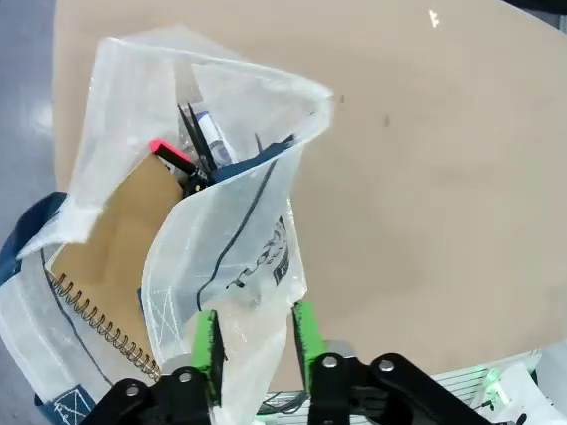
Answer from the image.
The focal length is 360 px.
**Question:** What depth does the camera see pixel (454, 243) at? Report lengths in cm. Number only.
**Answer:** 45.7

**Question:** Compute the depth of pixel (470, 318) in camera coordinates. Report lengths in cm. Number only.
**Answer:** 51.6

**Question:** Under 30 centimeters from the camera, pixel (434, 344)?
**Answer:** no

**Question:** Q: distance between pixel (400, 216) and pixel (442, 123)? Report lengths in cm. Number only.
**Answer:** 12.7

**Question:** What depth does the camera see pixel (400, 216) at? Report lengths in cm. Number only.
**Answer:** 43.3

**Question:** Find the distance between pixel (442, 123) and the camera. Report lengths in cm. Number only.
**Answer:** 39.5

